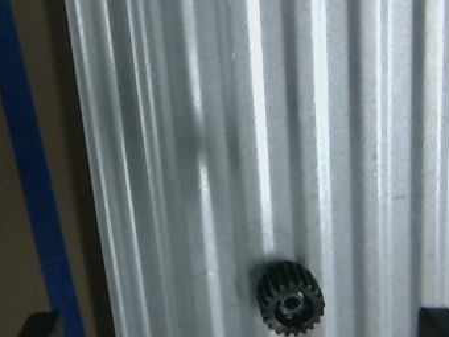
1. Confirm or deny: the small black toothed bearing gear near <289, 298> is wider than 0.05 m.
No
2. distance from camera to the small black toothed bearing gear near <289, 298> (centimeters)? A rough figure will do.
Looking through the camera, the small black toothed bearing gear near <289, 298> is about 21 cm away.
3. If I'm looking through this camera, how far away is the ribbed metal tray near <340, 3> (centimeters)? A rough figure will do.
The ribbed metal tray near <340, 3> lies at roughly 18 cm from the camera.
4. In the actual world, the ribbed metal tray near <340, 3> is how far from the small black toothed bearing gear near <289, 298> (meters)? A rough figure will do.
Measured point to point, the ribbed metal tray near <340, 3> and the small black toothed bearing gear near <289, 298> are 0.10 m apart.
